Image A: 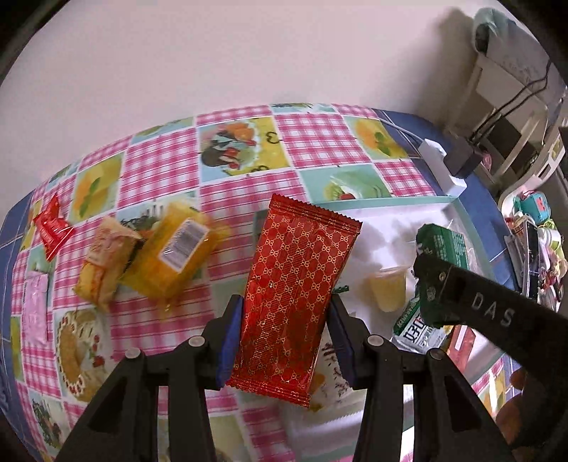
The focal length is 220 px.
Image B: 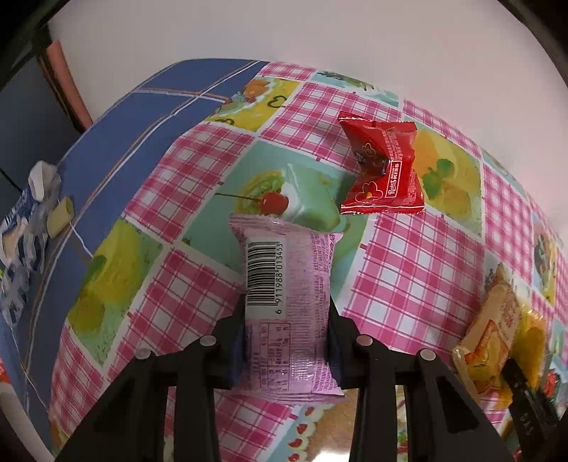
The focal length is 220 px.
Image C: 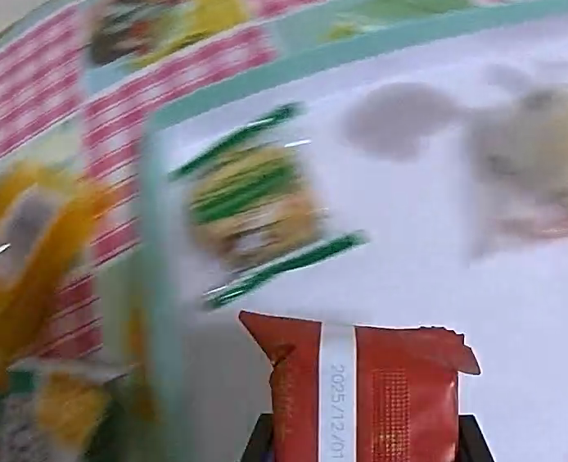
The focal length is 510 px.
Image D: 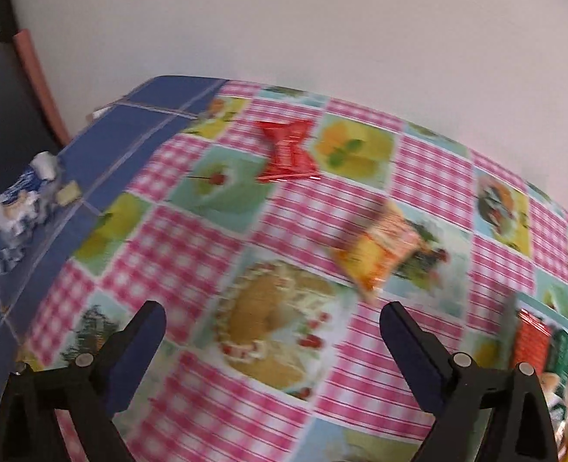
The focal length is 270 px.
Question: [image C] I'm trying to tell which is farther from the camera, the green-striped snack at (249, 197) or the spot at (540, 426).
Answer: That would be the green-striped snack at (249, 197).

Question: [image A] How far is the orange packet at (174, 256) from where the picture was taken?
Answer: It's roughly 0.17 m from the lens.

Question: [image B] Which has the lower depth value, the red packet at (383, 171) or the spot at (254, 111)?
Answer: The closer one is the red packet at (383, 171).

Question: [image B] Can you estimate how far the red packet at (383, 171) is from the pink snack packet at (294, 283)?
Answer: Around 0.09 m.

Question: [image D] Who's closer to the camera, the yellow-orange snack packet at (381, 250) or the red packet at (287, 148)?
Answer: The yellow-orange snack packet, I think.

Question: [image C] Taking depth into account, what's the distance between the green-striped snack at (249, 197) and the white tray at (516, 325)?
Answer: Best guess: 0.11 m.

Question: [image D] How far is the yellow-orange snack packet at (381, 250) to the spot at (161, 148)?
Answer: Roughly 0.33 m in a straight line.

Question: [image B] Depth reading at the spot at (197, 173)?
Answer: Estimated at 0.17 m.

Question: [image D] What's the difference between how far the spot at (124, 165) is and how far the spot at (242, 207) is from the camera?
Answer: 0.04 m more distance.

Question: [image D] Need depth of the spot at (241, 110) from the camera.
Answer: Somewhere near 0.41 m.

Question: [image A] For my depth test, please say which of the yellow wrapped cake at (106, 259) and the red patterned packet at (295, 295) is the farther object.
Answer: The yellow wrapped cake is more distant.

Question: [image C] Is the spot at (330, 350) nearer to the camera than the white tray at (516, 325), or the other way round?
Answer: The spot at (330, 350) is closer to the camera.

